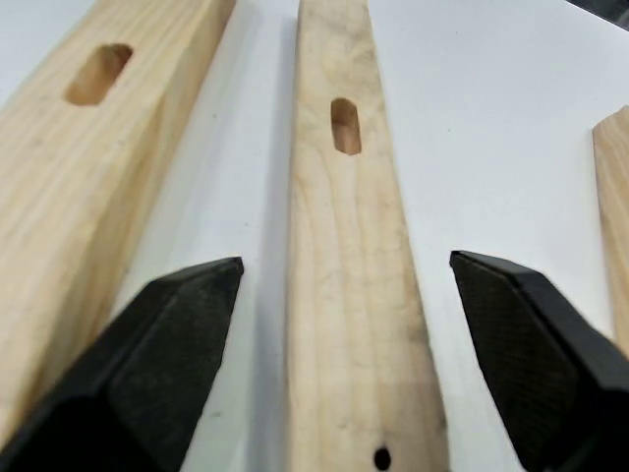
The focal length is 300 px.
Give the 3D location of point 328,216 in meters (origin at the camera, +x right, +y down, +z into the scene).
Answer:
(0.001, -0.011, 0.091)

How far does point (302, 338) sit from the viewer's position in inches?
2.91

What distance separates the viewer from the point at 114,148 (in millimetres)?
89

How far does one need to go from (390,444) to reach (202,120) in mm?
137

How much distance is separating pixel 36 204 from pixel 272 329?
0.231 ft

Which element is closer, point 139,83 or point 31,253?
point 31,253

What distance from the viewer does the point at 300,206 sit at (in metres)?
0.091

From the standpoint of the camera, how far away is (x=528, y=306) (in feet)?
0.204

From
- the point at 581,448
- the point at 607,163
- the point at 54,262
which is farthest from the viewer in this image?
the point at 607,163

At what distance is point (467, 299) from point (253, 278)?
0.232 ft

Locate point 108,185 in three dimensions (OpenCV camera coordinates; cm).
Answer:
(-6.1, -1.8, 8.4)

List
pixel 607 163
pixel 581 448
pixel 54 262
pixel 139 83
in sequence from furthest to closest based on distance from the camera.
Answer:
pixel 607 163
pixel 139 83
pixel 54 262
pixel 581 448

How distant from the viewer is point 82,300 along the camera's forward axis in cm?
7.8

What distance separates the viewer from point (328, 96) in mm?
113

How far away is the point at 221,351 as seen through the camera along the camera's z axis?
0.086 metres

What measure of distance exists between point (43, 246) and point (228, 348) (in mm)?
54

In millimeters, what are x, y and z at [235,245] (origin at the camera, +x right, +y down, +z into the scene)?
(-33, -2, 109)

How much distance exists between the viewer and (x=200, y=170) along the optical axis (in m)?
0.119

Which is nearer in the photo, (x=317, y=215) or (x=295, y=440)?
(x=295, y=440)

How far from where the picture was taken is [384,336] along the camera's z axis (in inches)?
2.99

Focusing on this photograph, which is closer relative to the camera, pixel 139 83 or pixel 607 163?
pixel 139 83

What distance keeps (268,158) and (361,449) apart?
11.1 centimetres
